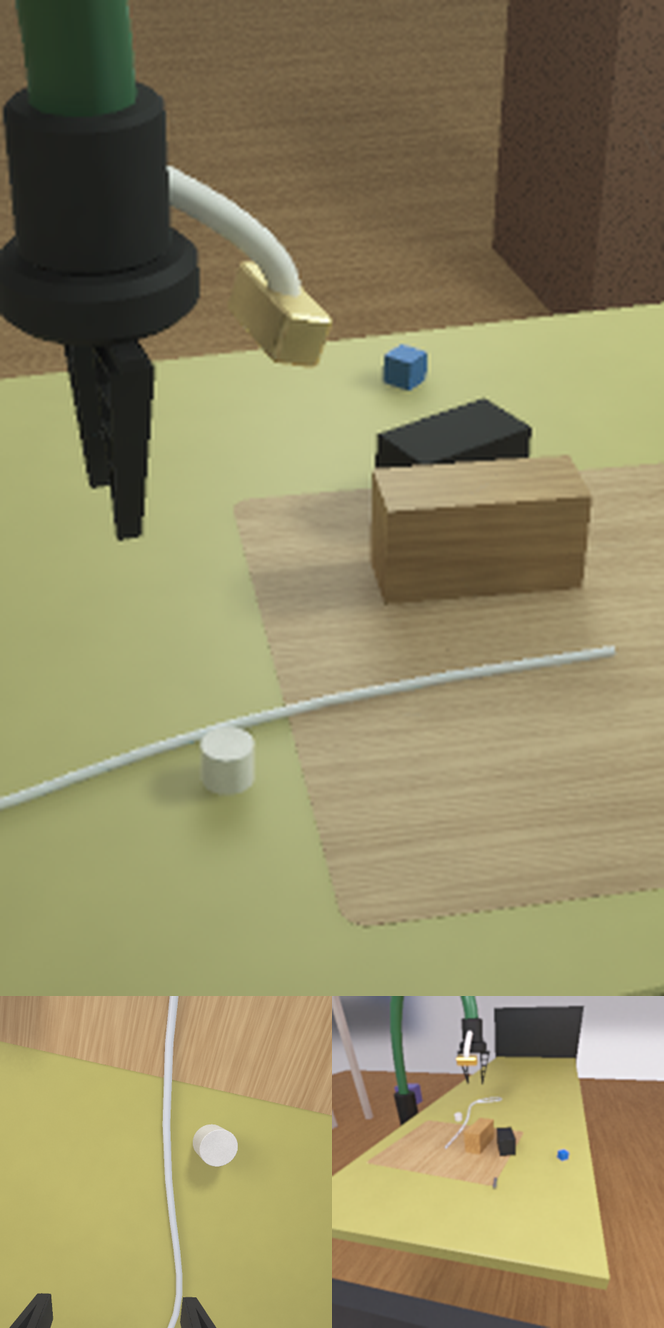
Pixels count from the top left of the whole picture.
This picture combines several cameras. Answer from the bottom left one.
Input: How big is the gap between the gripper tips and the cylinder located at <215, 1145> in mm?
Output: The gap is 117 mm.
